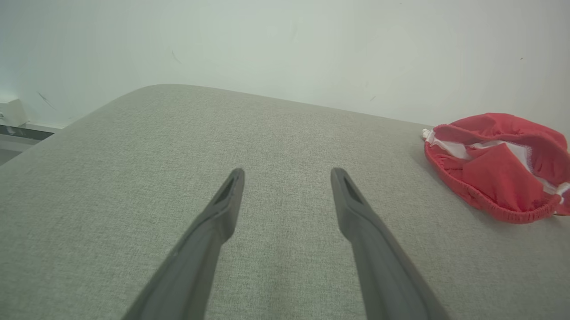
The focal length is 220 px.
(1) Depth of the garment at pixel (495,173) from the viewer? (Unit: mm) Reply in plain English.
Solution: Maybe 239 millimeters.
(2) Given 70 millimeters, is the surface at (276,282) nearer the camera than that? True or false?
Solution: False
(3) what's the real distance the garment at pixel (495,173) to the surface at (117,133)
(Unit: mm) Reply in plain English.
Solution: Approximately 470 millimeters.
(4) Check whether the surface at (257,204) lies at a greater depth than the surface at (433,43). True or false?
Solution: False
